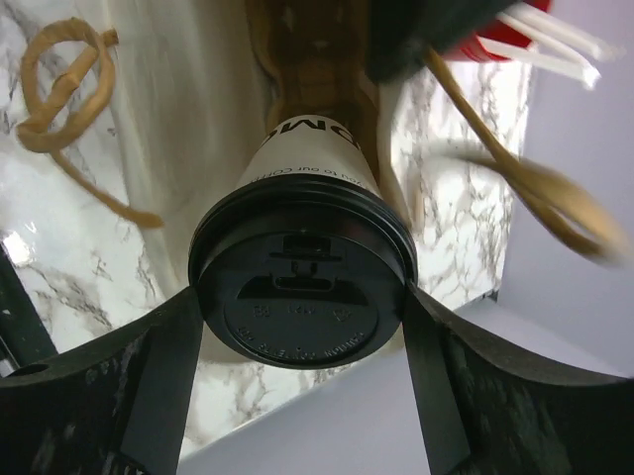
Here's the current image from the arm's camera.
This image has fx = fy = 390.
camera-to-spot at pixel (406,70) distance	0.129 m
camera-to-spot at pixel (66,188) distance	0.328 m
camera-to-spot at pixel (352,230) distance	0.124 m
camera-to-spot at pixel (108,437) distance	0.076 m
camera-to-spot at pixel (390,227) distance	0.132 m
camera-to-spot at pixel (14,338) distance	0.351 m
